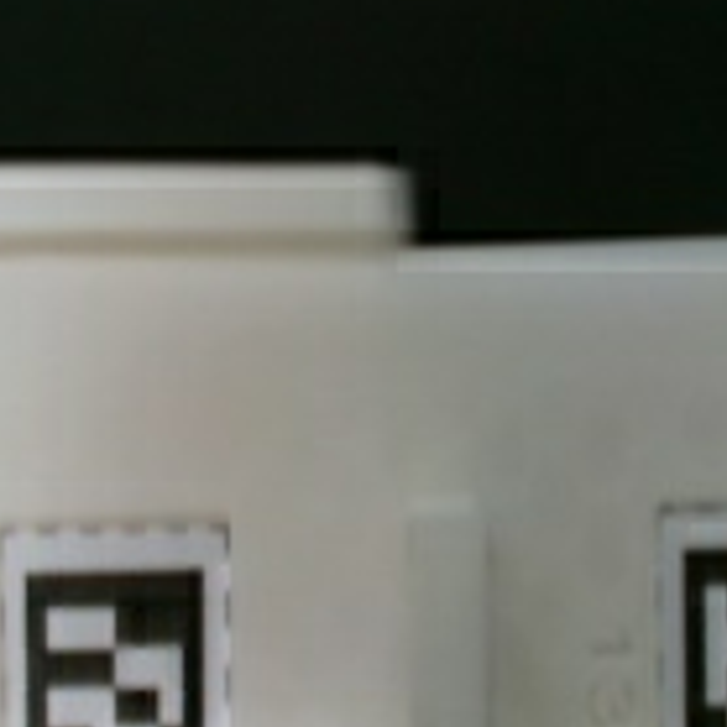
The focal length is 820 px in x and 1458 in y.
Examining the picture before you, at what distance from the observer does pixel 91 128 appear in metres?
0.156

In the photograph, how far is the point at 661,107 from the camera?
0.488 feet

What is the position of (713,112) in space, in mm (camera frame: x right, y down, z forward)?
(63, -26, 148)

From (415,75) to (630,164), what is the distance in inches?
1.58

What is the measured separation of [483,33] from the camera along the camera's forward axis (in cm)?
15.1

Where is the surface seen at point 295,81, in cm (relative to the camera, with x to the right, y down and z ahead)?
(-1.2, -2.9, 15.4)

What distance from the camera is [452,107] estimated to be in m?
0.151

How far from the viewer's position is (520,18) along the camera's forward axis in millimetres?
151

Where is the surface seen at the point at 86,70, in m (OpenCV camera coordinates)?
(-0.051, -0.030, 0.157)

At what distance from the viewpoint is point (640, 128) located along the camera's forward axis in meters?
0.149

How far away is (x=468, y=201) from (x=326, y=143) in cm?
2.7

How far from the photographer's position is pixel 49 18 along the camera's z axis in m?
0.157

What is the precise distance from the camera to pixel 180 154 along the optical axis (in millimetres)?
156

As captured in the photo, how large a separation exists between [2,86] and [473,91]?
87 millimetres

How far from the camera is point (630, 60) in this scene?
0.489 ft
